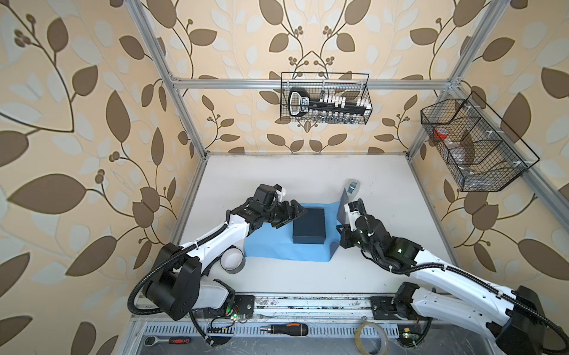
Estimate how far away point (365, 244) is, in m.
0.611
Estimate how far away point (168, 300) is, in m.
0.422
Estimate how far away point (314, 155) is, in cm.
125.3
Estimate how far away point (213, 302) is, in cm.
59.9
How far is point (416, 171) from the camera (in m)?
1.209
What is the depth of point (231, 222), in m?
0.571
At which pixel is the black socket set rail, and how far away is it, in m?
(338, 107), 0.830 m
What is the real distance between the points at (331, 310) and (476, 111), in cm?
87.1
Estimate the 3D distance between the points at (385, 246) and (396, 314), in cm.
32.9
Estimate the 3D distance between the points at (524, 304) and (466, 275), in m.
0.090
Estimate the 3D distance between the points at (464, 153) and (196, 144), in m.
1.233
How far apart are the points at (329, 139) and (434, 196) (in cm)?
59.1
